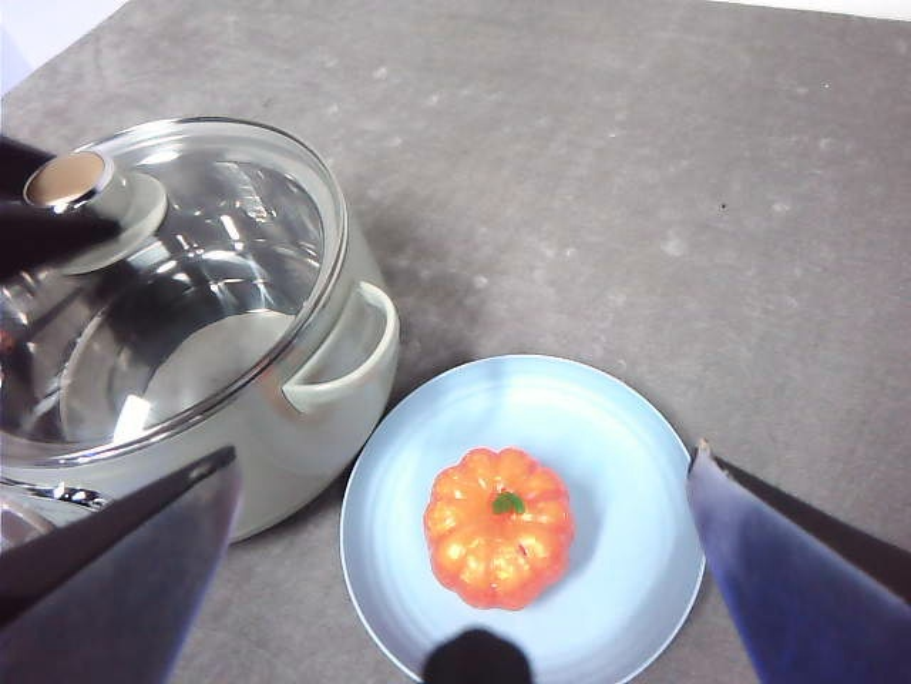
Taking the lid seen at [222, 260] as the fixed target, in which direction, right or left, must the plate seen at [621, 602] travel within the frame?
left
with the lid as reference, is the plate seen at [621, 602] up or down in the image
down
